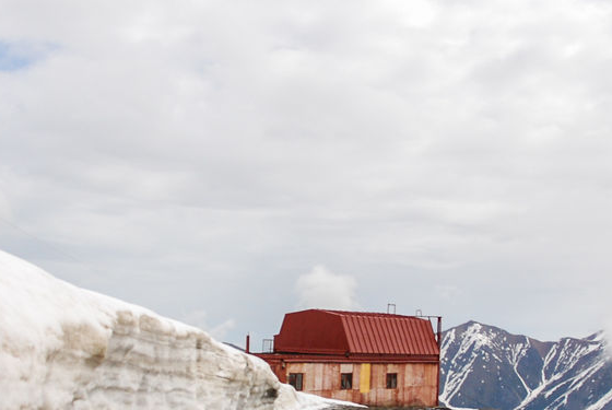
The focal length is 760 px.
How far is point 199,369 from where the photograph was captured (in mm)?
9722

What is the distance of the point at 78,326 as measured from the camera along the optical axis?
182 inches

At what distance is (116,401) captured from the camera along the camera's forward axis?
24.0 feet

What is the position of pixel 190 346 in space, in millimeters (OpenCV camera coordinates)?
(-1467, 1804, 9424)

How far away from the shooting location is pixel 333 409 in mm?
24473

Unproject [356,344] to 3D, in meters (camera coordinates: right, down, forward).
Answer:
(2.27, 6.39, 33.80)

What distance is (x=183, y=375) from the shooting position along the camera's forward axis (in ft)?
30.0

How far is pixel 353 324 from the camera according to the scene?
34600 mm

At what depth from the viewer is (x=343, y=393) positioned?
32481 millimetres

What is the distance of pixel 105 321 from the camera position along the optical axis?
5.69m

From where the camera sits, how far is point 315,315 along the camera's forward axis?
35186 millimetres
